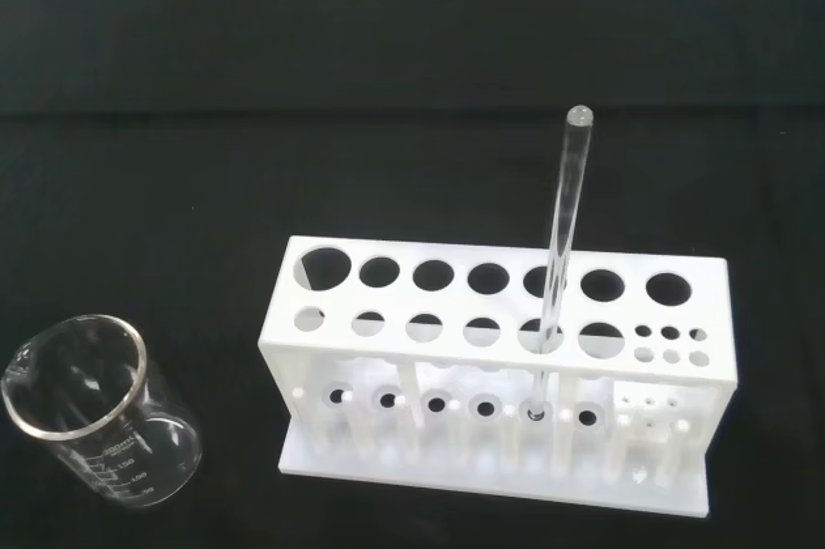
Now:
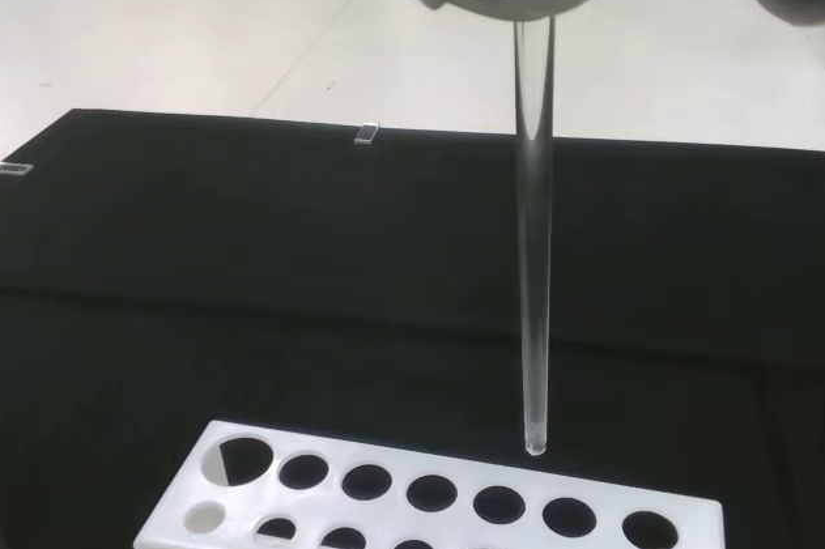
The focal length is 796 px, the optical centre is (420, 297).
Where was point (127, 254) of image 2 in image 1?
[143, 65]
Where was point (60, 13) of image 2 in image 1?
out of view
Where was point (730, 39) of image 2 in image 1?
out of view
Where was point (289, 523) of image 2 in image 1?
[378, 315]
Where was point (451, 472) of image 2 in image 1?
[502, 259]
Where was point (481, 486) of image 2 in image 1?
[528, 268]
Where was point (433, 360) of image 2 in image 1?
[457, 145]
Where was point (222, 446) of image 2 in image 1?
[304, 257]
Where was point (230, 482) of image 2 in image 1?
[319, 287]
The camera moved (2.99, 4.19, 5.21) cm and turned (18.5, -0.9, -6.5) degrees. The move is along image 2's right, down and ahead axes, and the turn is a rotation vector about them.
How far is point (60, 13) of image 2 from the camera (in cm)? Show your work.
In image 1: out of view, so can't triangulate
Depth by eye ≈ 309.7 cm
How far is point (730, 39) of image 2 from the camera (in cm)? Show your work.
In image 1: out of view, so can't triangulate
Depth by eye ≈ 300.1 cm
